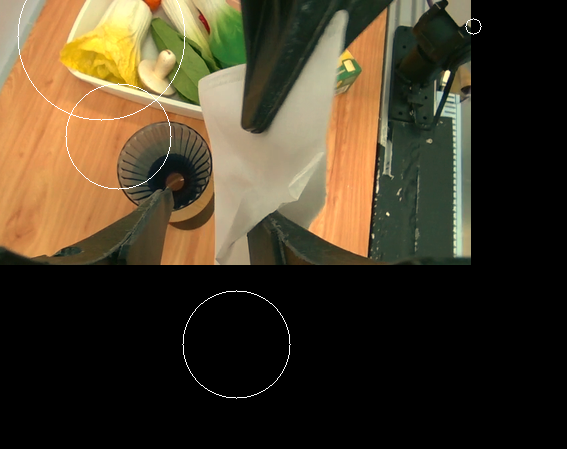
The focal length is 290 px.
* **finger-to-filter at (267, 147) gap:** 0.049 meters
